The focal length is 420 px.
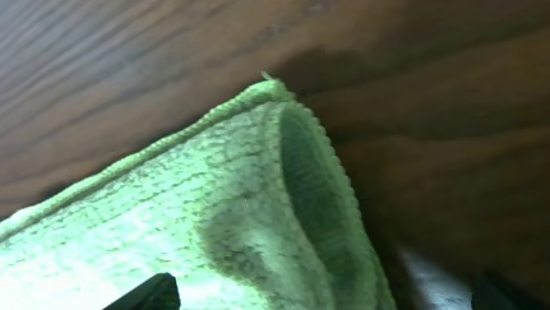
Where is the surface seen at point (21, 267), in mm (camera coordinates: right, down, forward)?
(-115, 51, 202)

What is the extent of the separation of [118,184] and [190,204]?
0.04m

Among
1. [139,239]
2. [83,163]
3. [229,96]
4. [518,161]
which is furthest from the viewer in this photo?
[83,163]

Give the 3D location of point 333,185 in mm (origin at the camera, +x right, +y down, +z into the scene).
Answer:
(16, 8, 110)

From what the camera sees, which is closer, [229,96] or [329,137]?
[329,137]

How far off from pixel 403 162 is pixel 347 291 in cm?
3.7

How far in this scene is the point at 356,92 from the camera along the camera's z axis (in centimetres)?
10.9

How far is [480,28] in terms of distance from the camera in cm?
9.1

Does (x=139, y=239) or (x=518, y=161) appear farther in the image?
(x=139, y=239)

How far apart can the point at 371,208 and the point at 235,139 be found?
45 mm

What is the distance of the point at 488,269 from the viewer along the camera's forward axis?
0.09 meters

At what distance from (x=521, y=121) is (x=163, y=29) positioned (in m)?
0.12

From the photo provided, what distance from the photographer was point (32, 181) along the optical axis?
208 millimetres

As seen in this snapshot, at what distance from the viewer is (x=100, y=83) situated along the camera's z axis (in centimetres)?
17.4

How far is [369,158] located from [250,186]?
35mm

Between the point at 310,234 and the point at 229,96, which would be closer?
the point at 310,234

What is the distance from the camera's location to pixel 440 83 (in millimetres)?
96

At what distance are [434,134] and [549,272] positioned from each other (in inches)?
1.57

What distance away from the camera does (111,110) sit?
0.17 meters

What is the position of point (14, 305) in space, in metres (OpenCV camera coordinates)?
(-0.122, 0.071, 0.210)

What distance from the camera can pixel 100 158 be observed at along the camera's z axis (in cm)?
17.7

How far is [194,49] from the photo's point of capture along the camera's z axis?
14.3cm

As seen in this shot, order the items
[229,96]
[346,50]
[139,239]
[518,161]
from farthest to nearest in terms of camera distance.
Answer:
[139,239]
[229,96]
[346,50]
[518,161]
